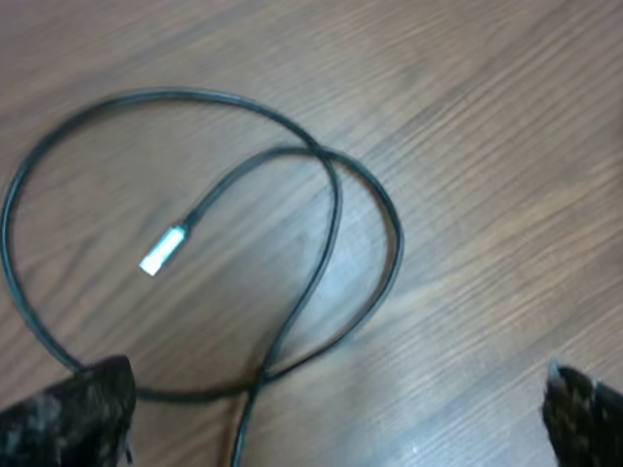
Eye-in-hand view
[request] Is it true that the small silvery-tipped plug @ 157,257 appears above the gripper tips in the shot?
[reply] Yes.
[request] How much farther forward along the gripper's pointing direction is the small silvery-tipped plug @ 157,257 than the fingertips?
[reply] Roughly 142 millimetres.
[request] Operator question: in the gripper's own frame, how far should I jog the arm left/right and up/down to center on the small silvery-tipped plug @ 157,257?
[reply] Left by 108 millimetres and down by 47 millimetres.
